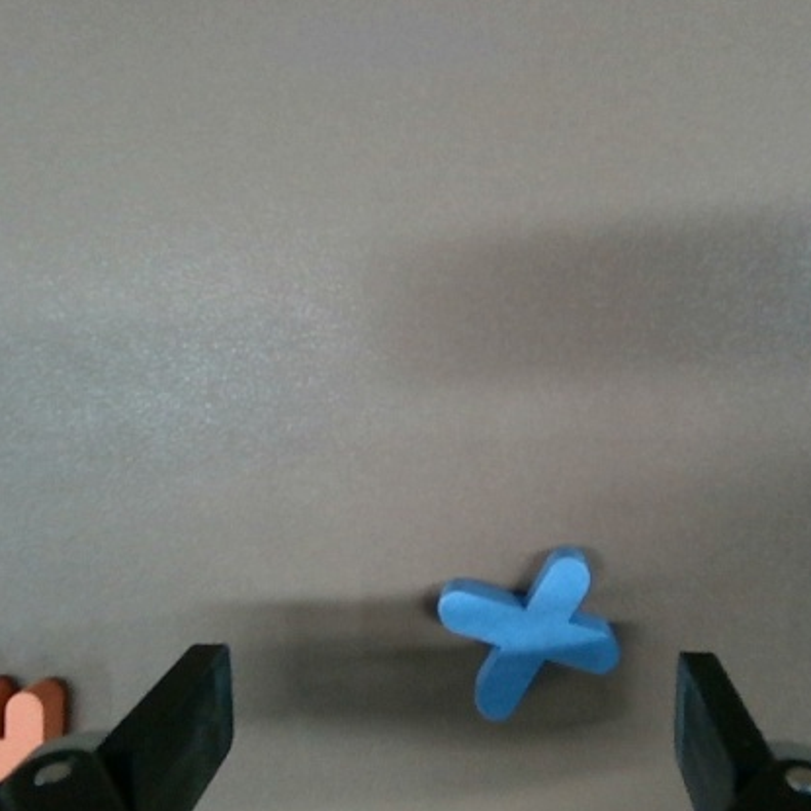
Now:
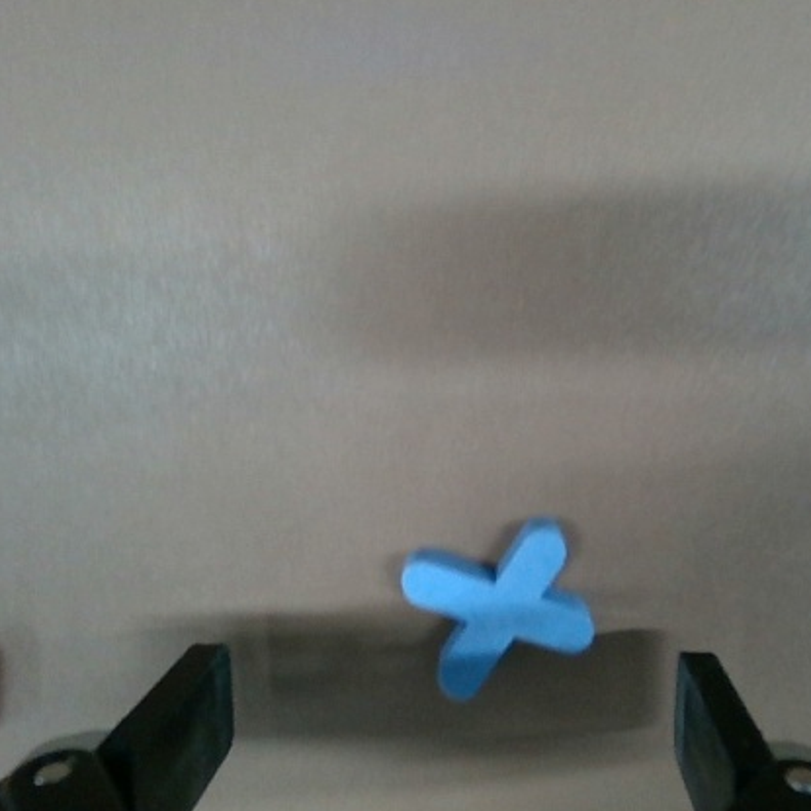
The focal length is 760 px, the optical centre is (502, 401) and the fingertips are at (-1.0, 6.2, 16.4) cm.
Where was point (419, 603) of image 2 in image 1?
[455, 630]
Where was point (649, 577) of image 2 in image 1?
[670, 599]
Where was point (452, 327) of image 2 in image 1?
[477, 371]
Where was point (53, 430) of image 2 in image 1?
[121, 482]
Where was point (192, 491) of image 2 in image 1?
[245, 532]
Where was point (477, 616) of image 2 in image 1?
[510, 641]
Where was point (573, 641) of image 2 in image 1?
[601, 662]
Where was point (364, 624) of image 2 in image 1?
[405, 648]
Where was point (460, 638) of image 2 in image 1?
[494, 661]
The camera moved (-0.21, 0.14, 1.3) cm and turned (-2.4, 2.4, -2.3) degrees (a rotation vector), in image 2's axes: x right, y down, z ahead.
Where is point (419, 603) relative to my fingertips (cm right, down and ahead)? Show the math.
In image 1: (455, 630)
Lens distortion: small
Corrected for the turn = (455, 630) rotated by (2.4, -2.4, 2.3) degrees = (415, 594)
Shift in y = 594 - 603 = -9 px, too small to triangulate
Estimated depth ≈ 14.7 cm
Right of the camera = (x - centre x) * depth / focal length = (419 - 502) * 14.7 / 760 = -1.6 cm
Down from the camera = (y - centre y) * depth / focal length = (603 - 401) * 14.7 / 760 = 3.9 cm
From the fingertips = (right, down, depth) - fingertips = (-1.6, 3.9, 14.7) - (-1.0, 6.2, 16.4) = (-0.6, -2.3, -1.7) cm
Would the fingertips close on that exact spot? no
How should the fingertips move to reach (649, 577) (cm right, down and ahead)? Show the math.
In image 1: (670, 599)
Lens distortion: small
Corrected for the turn = (670, 599) rotated by (2.4, -2.4, 2.3) degrees = (628, 570)
Shift in x = 628 - 649 = -21 px
Pixels from centre = 628 - 502 = 126 px
Depth = (focal length * move right - pixels from centre * move ahead) / shift = (760 * (-0.21) - 126 * 1.3) / (-21) = (-159.6 - 163.8) / (-21) = -323.4 / (-21) = 15.4 cm
Right of the camera = (x - centre x) * depth / focal length = (649 - 502) * 15.4 / 760 = 3.0 cm
Down from the camera = (y - centre y) * depth / focal length = (577 - 401) * 15.4 / 760 = 3.6 cm
From the fingertips = (right, down, depth) - fingertips = (3.0, 3.6, 15.4) - (-1.0, 6.2, 16.4) = (4.0, -2.6, -1.0) cm
Would the fingertips close on that exact spot? no
